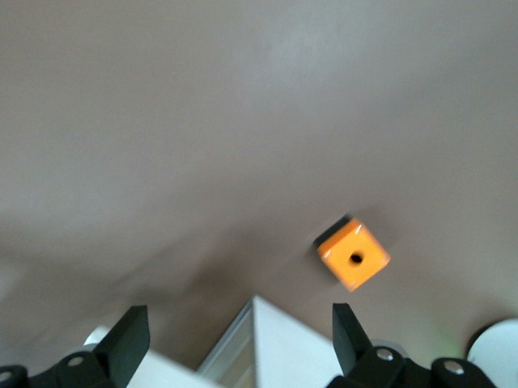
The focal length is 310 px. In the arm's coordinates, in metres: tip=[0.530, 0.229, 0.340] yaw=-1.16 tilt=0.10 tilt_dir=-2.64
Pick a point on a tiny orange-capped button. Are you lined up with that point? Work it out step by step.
Tiny orange-capped button: pixel (348, 248)
Spot straight below the gripper: (249, 186)
Error right in the picture: about 0.145 m
Error up in the picture: about -0.085 m
Picture right, in the arm's axes = (cos(yaw), sin(yaw)) = (cos(-1.16), sin(-1.16)) = (0.399, -0.917)
Picture up, in the arm's axes = (-sin(yaw), cos(yaw)) = (0.917, 0.399)
Move = error right * picture right + error up * picture up = 0.145 * (0.399, -0.917) + (-0.085) * (0.917, 0.399) = (-0.020, -0.167) m
Goal = tip + move = (0.530, 0.229) + (-0.020, -0.167) = (0.510, 0.062) m
Distance to move = sqrt((-0.020)^2 + (-0.167)^2) = 0.168 m
Lined up (within 0.02 m)? 0.168 >= 0.02, so no
